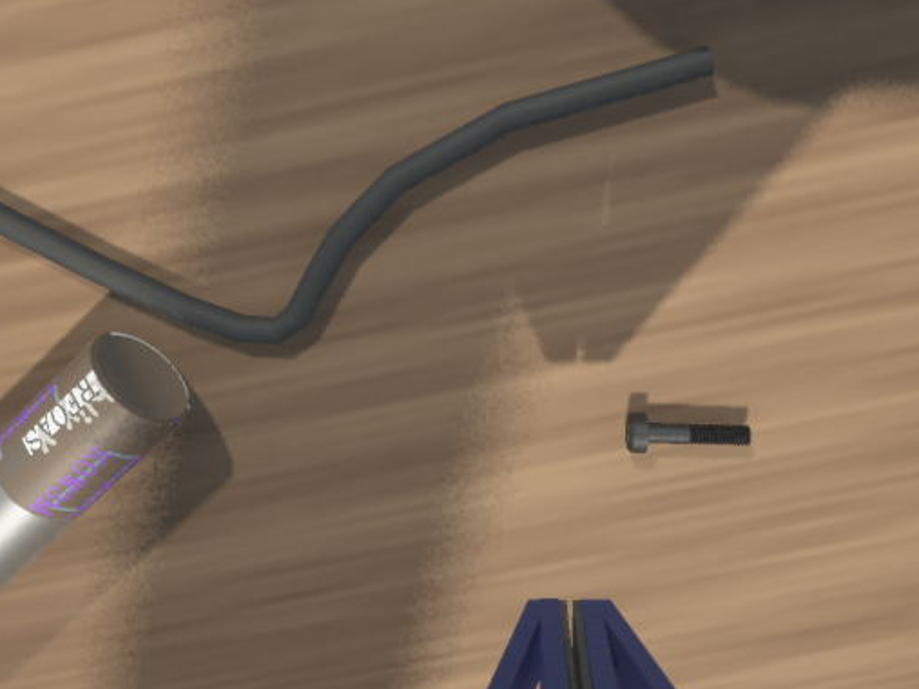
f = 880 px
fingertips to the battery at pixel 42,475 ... 0.092 metres
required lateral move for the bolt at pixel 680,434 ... right
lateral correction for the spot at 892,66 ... right
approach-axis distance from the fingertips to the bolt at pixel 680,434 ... 0.042 metres
